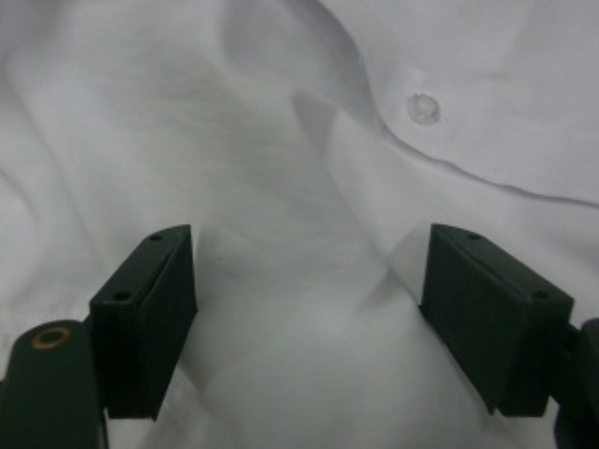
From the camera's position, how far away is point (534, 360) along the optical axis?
0.07m

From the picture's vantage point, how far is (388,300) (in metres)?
0.10

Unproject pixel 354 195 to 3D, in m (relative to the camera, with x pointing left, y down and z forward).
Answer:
(-0.015, -0.008, 0.111)

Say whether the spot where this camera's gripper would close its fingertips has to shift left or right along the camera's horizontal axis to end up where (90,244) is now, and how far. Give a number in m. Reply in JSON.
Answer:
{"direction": "left", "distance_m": 0.063}

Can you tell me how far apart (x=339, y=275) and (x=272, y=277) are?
0.67 inches

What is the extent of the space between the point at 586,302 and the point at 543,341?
0.04m

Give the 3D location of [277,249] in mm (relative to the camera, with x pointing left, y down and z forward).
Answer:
(6, 7, 106)

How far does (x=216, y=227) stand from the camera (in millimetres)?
112

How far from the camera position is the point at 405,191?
110 millimetres

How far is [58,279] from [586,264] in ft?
0.44

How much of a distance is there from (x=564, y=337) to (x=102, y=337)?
3.01 inches

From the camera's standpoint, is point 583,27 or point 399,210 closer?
point 399,210

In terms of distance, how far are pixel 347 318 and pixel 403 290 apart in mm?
15

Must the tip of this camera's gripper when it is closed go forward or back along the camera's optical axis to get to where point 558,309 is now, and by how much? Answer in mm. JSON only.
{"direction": "back", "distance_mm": 48}

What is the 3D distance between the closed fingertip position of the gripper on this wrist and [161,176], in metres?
0.05

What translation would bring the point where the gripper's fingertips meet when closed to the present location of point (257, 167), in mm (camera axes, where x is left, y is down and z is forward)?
(16, -24, 4)

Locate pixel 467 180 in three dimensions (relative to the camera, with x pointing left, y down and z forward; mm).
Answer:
(-44, -12, 110)

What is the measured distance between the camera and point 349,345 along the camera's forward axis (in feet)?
0.31

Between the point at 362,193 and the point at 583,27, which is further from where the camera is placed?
the point at 583,27

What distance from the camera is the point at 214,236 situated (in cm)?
11.1

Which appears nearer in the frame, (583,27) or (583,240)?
(583,240)

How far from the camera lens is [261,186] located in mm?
115

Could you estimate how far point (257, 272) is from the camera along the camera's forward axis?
0.343 ft

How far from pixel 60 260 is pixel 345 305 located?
0.08 metres

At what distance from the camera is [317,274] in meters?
0.10
